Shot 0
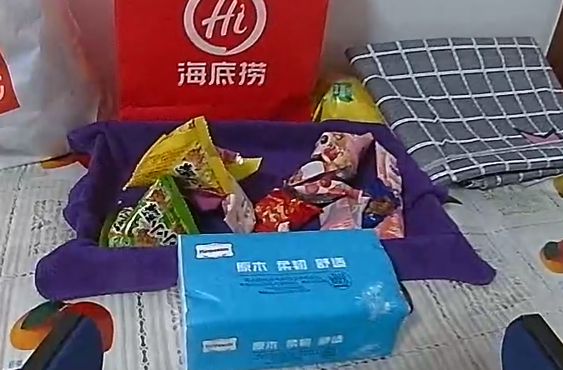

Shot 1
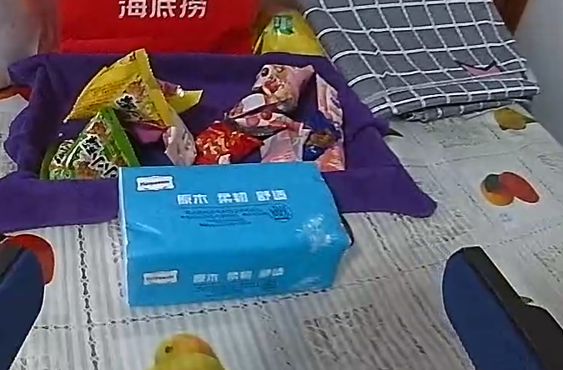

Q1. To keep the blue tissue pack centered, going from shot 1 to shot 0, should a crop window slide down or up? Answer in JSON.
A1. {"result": "down"}

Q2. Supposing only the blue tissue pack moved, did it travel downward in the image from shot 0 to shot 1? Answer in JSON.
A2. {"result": "no"}

